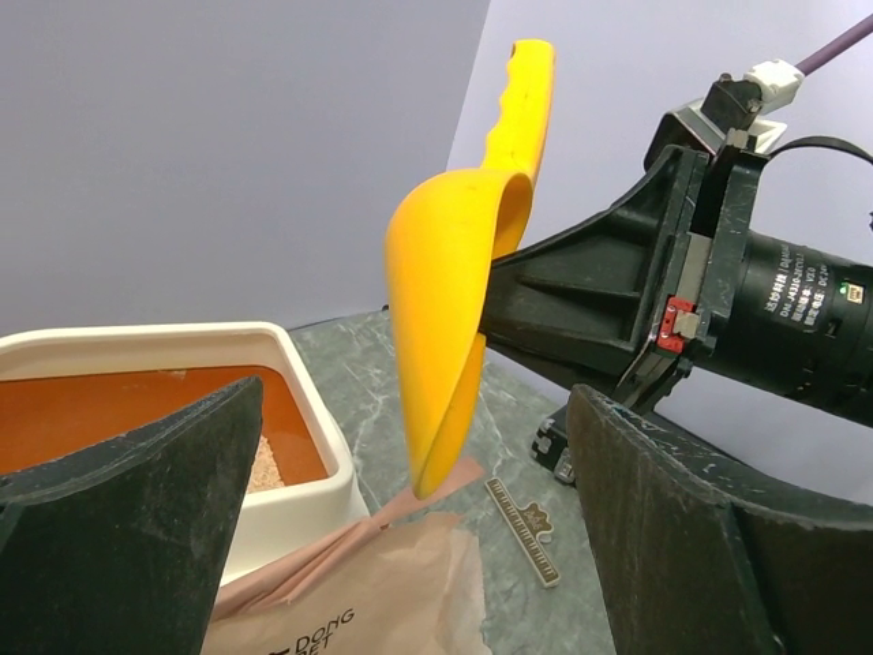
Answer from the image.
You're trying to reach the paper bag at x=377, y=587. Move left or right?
The paper bag is positioned to the gripper's left.

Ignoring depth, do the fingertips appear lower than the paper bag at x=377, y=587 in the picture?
No.

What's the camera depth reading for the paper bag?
The camera is separated from the paper bag by 0.240 m.

